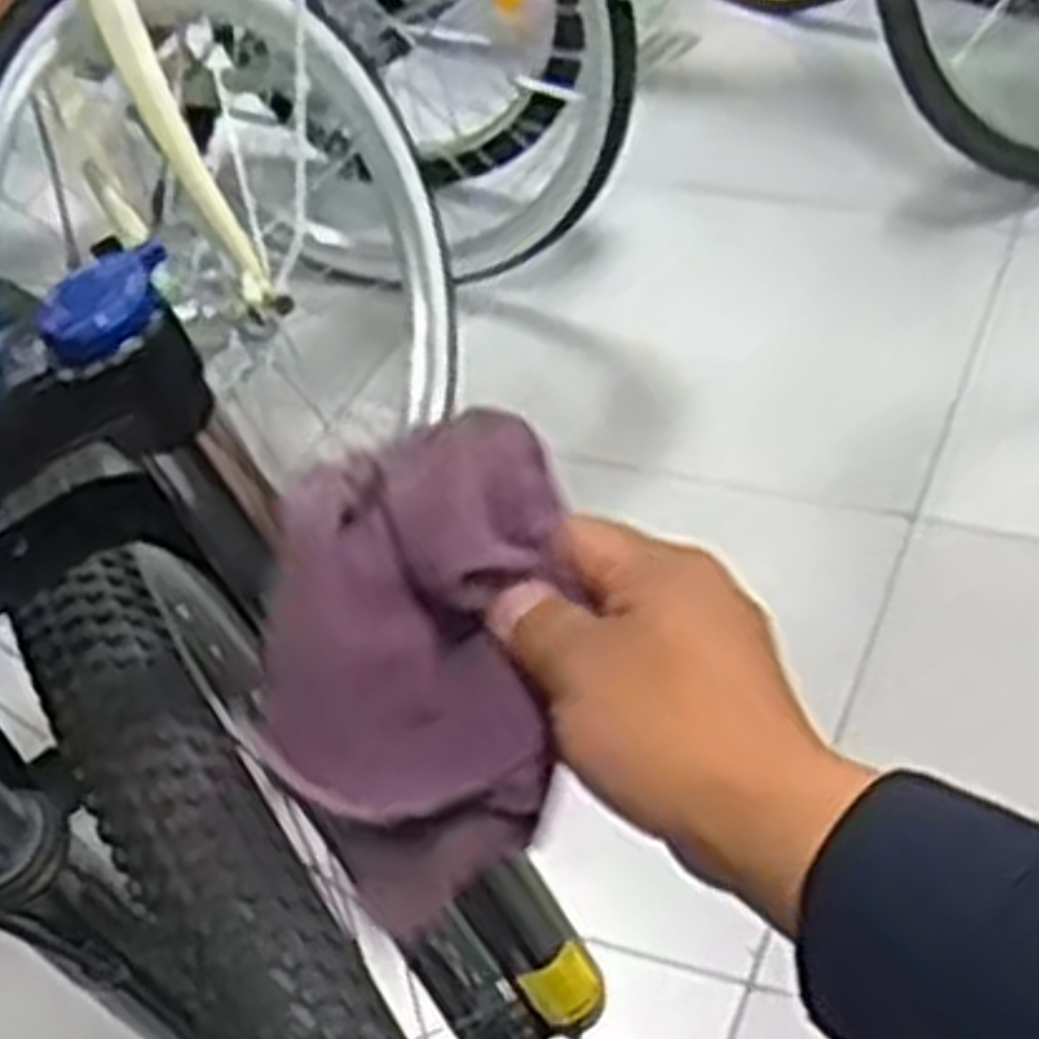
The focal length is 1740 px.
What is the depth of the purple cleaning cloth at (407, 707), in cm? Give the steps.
Edge pixels: (421, 427), (404, 942)
Physical size: about 16.9 cm
Size in the image = sqrt((421 - 404)^2 + (942 - 427)^2) = 515 px
Distance from the camera = focal length * physical size / size in the image = 1740 * 16.9 / 515 = 57.1 cm
